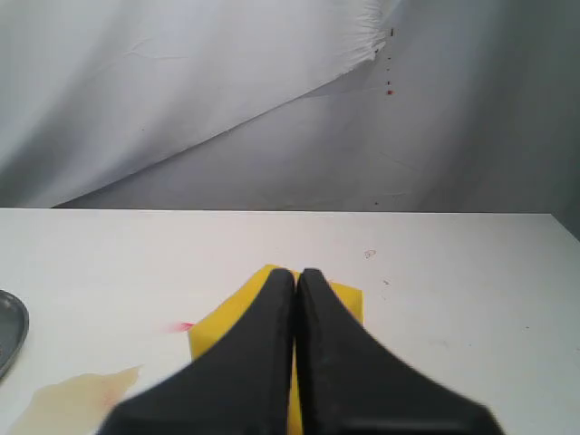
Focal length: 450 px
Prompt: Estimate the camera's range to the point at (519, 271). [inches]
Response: 21.4 inches

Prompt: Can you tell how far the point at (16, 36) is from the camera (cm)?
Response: 66.4 centimetres

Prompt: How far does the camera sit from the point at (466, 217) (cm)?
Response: 66.5 centimetres

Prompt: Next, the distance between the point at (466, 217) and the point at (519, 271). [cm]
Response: 13.7 centimetres

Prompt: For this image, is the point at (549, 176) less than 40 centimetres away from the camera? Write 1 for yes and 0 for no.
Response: 0

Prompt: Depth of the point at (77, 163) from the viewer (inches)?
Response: 29.8 inches

